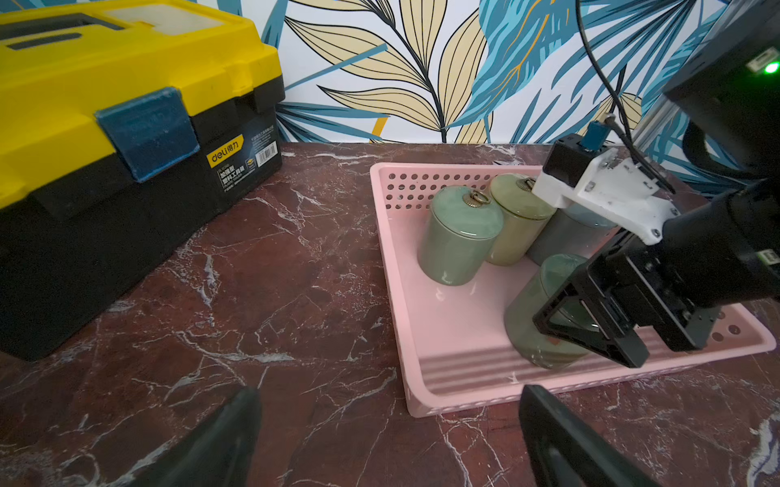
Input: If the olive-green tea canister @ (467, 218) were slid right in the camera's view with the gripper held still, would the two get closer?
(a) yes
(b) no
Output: b
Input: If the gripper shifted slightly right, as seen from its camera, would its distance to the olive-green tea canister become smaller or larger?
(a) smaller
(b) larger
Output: a
